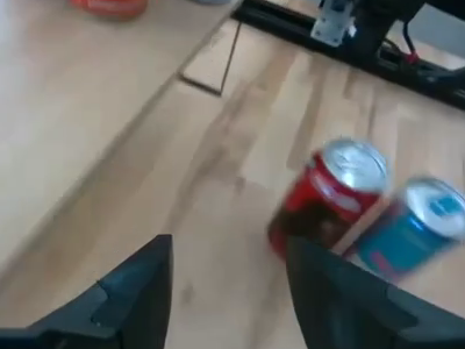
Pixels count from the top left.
Suppose the red can located at (327, 200) and the blue can located at (409, 225) switched positions. On which side of the blue can located at (409, 225) would the red can located at (327, 200) then be, left or right?
Answer:
right
Switching this landscape shot to portrait by rotating it 90 degrees to the left, is the red can located at (327, 200) above or below the blue can located at (409, 225)?
Answer:
below
